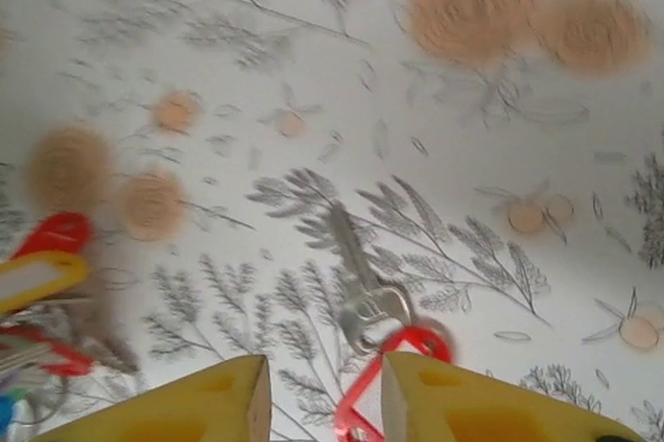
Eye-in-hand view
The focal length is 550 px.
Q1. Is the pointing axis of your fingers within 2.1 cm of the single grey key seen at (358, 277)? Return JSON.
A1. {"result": false}

